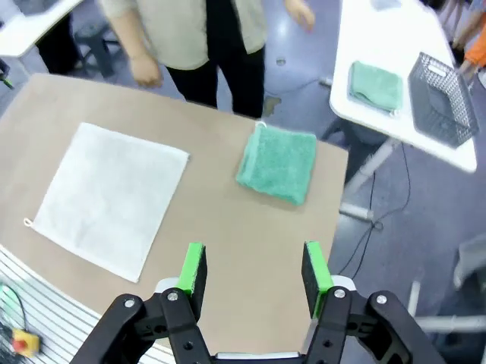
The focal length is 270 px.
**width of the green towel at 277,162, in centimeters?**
The real width of the green towel at 277,162 is roughly 17.1 centimeters.

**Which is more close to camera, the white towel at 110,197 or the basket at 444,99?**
The white towel at 110,197 and the basket at 444,99 differ in depth, and the closer of them is the white towel.

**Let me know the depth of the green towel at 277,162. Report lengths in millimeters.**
The z-distance from the camera to the green towel at 277,162 is 658 millimeters.

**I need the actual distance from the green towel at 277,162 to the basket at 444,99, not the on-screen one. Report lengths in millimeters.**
In the real scene, the green towel at 277,162 and the basket at 444,99 are separated by 769 millimeters, point to point.

